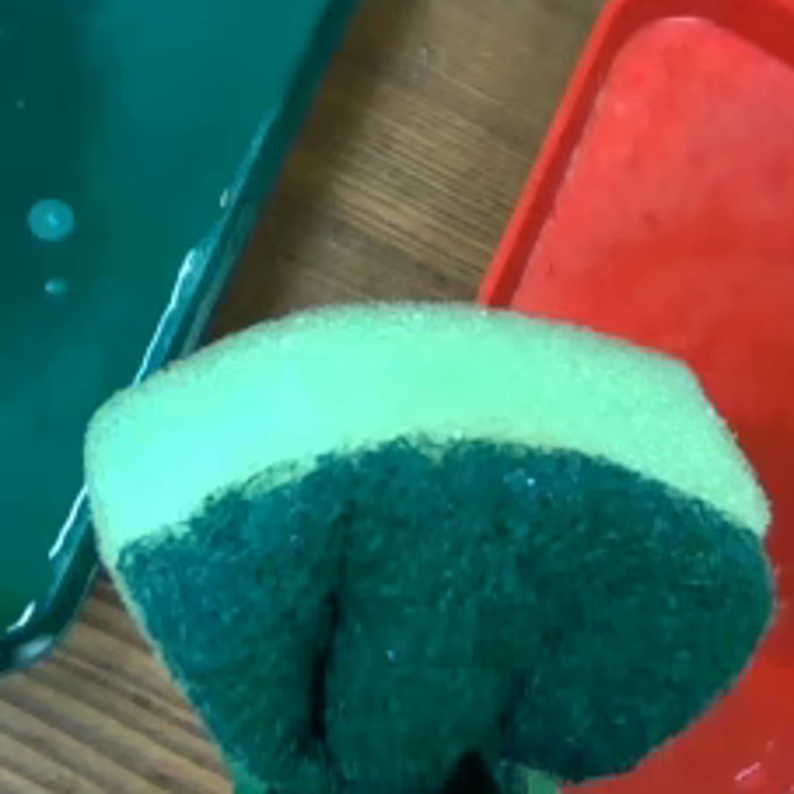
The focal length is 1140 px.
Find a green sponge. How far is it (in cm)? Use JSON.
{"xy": [431, 512], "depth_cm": 7.5}
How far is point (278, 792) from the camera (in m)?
0.08
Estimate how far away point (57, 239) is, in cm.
32.0
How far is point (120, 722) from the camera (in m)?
0.31
